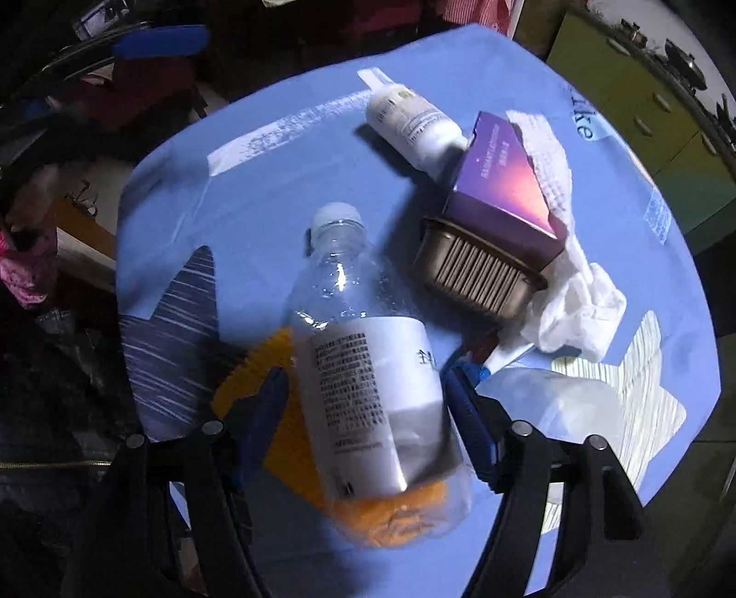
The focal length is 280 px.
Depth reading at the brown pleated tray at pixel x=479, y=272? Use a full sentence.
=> The image puts the brown pleated tray at pixel x=479, y=272 at a depth of 10.4cm.
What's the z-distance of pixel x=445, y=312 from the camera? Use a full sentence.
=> The camera sees pixel x=445, y=312 at a depth of 16.0cm.
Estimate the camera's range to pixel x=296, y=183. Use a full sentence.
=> The range from the camera to pixel x=296, y=183 is 18.8cm.
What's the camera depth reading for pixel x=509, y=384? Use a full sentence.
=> From the viewpoint of this photo, pixel x=509, y=384 is 14.6cm away.
